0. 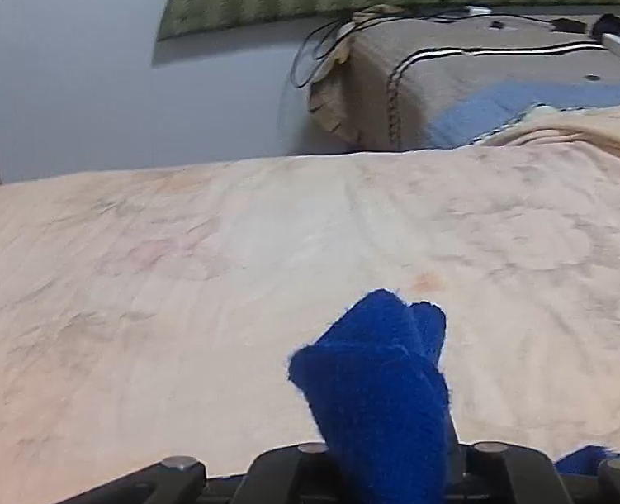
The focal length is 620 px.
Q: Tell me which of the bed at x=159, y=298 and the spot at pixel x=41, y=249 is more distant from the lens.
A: the spot at pixel x=41, y=249
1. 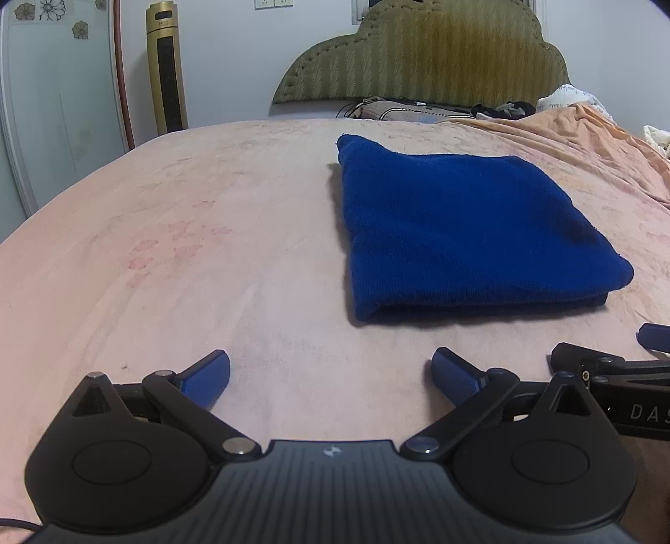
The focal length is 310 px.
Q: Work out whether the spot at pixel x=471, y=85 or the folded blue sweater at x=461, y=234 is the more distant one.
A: the spot at pixel x=471, y=85
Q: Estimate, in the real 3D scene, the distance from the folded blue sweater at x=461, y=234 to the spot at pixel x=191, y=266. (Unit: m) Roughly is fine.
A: roughly 0.19m
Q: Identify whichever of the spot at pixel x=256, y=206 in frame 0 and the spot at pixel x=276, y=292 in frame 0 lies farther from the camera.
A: the spot at pixel x=256, y=206 in frame 0
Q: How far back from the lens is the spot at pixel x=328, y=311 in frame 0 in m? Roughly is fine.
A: roughly 0.42m
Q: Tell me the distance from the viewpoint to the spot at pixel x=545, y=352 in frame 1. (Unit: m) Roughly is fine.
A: roughly 0.15m
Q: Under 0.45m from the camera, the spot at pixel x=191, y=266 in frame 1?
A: yep
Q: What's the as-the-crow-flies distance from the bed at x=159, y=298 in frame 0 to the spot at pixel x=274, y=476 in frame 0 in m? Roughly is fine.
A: roughly 0.37m
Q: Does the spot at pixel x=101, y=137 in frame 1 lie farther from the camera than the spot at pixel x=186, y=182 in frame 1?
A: yep
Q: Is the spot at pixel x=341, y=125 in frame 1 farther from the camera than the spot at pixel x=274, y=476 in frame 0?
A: yep
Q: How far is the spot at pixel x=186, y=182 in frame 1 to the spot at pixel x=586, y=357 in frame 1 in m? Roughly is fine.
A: roughly 0.41m
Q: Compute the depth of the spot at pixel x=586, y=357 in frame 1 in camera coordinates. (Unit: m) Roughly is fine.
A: roughly 0.10m
